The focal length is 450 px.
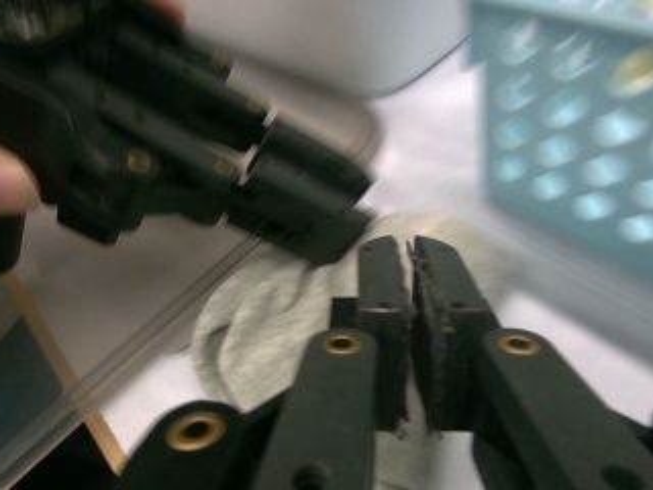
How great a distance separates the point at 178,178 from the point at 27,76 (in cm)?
3.9

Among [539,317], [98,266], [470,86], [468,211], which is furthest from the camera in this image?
[470,86]

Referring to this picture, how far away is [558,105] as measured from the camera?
0.115 meters

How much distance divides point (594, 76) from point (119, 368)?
0.551ft

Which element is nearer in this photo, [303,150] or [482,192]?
[303,150]

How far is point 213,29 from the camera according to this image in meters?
0.288

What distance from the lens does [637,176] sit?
11.1 cm

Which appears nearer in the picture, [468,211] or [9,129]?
[9,129]

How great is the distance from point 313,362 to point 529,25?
0.098 meters

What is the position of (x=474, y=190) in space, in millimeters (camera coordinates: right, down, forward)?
(60, -22, 174)

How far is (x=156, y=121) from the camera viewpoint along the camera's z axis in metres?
0.120

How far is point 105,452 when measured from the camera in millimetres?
145

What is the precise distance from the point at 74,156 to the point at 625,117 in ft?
0.445

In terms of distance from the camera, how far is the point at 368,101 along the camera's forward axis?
22.7cm

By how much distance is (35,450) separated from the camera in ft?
0.482

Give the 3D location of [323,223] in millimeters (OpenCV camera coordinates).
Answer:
(-1, -6, 132)

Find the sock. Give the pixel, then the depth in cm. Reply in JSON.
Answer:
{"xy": [262, 317], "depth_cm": 11.9}

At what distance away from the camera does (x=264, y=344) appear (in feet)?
0.370
